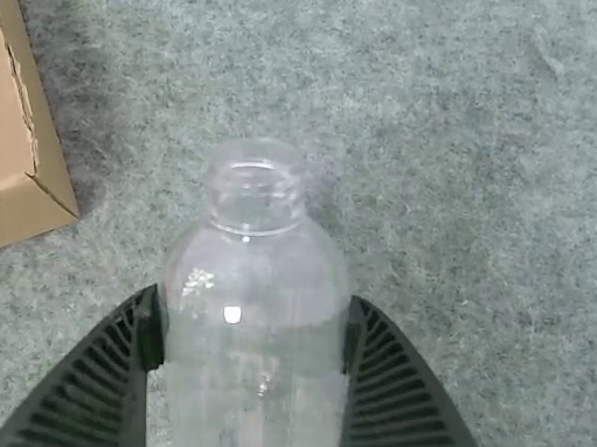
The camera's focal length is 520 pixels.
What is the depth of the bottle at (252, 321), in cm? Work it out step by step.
Real size: about 4.3 cm
Edges: (167, 321), (345, 321)
Size in pixels = 345 - 167 = 178 px
Distance = focal length * real size / size in pixels = 520 * 4.3 / 178 = 12.6 cm
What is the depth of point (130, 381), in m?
0.101
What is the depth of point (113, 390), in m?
0.098
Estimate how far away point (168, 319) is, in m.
0.129
